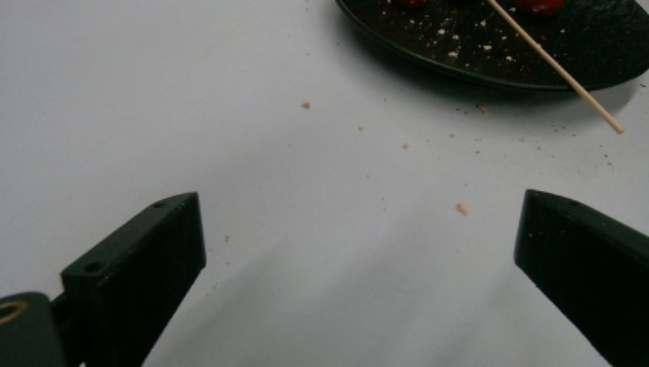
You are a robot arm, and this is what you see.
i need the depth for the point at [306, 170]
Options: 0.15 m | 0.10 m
0.15 m

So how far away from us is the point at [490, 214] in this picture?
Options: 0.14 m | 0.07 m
0.14 m

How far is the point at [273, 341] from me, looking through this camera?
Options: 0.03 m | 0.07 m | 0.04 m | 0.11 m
0.11 m

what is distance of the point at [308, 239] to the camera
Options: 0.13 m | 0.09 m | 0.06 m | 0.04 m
0.13 m

